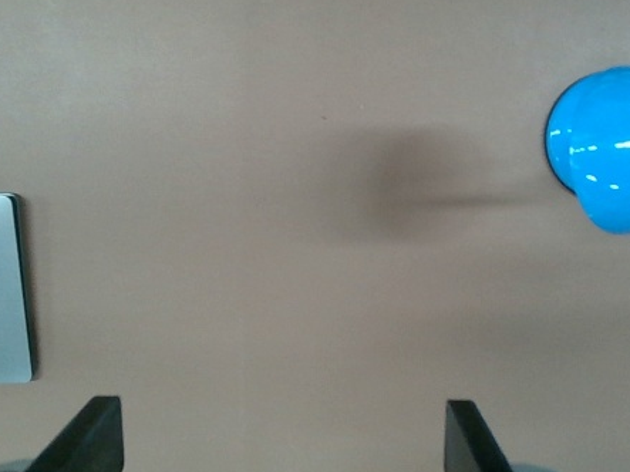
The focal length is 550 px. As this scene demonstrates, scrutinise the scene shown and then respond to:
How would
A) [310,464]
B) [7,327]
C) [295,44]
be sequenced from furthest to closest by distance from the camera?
[310,464], [7,327], [295,44]

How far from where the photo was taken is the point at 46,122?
22.91 inches

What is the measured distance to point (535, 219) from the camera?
60.9 cm

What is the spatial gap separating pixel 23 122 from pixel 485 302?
542mm

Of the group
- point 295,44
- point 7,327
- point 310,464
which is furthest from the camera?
point 310,464

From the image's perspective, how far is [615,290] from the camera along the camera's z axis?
0.625 metres

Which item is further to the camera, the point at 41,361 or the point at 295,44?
the point at 41,361

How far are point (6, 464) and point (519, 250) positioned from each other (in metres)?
0.639

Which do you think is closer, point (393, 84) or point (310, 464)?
point (393, 84)

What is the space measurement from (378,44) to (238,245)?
263mm

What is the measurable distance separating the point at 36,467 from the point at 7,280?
0.560 metres

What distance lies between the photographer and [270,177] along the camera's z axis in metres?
0.596

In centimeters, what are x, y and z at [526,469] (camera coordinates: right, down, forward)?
(25.2, 27.7, 65.8)

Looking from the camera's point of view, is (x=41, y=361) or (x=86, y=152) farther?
(x=41, y=361)

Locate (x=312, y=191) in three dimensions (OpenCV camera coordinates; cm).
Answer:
(-0.3, -4.9, 59.9)

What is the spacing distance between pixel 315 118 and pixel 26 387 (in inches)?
17.53

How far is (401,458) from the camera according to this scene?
25.92 inches

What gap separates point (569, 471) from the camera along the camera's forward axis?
0.664m

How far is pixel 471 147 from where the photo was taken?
23.34 inches

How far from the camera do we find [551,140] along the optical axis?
0.587 metres

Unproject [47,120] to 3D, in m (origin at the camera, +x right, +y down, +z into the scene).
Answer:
(-0.283, -0.124, 0.581)

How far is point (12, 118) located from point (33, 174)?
6.2 centimetres

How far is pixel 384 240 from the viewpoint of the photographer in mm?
610
